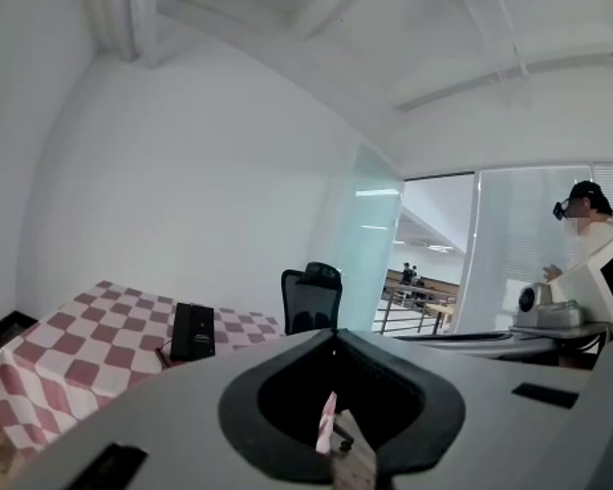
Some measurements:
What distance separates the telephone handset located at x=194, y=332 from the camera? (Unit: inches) Roughly 20.7 in.
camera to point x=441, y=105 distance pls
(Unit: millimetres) It's 1898 mm away.
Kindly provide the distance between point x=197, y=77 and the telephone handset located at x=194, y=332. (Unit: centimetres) approx 167.3 cm
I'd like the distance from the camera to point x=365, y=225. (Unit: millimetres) Close to 2037 mm.
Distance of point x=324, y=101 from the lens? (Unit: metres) That's 1.777 m.
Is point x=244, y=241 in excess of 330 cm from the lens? no
